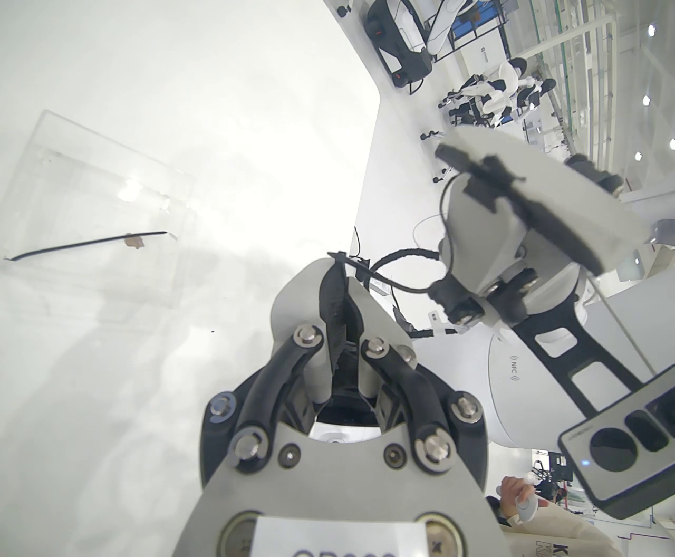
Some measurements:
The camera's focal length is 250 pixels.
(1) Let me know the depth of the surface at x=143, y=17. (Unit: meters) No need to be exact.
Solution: Depth: 0.21 m.
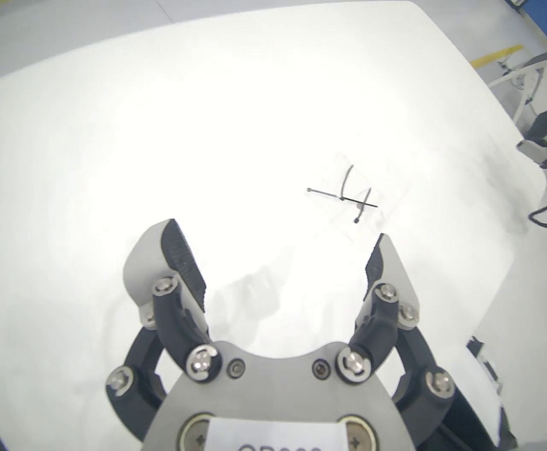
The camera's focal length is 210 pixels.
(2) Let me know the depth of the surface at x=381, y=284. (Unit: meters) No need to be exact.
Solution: Depth: 0.09 m.
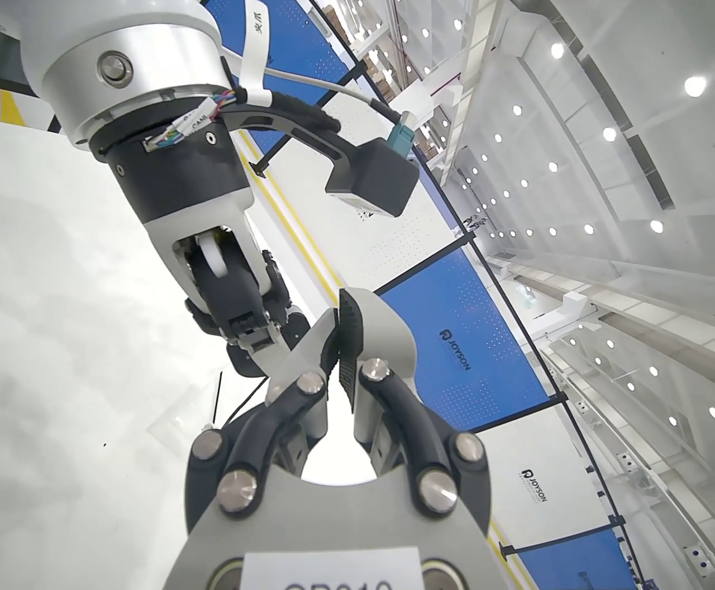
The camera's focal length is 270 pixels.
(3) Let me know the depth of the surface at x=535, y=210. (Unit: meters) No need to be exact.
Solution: Depth: 4.74 m.
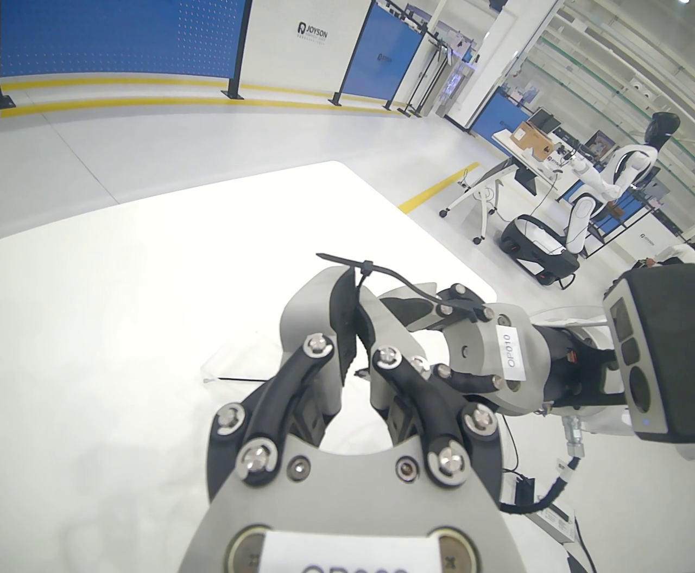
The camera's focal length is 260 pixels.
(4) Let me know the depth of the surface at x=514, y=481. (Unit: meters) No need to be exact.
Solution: Depth: 1.04 m.
